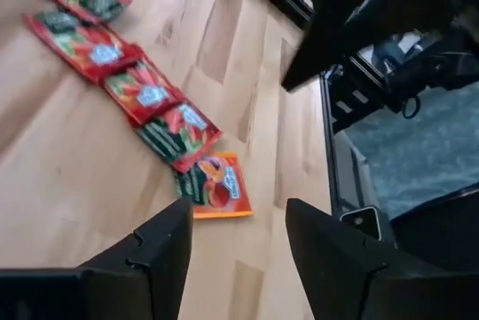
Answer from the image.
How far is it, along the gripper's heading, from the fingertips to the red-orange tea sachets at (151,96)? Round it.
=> 7 inches.
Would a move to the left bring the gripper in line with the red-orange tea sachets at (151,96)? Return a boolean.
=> True
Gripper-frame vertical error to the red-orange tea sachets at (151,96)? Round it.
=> 1 inch up.
